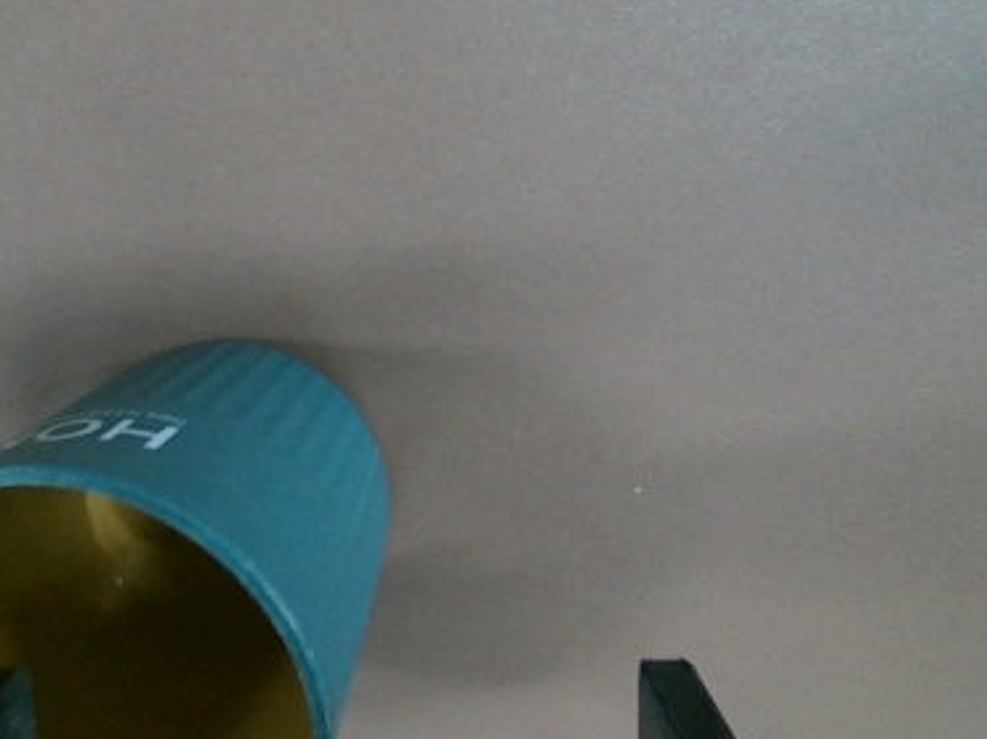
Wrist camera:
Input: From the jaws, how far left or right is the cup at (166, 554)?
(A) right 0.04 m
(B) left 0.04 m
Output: (B)
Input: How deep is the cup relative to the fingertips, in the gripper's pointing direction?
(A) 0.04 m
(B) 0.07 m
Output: (B)
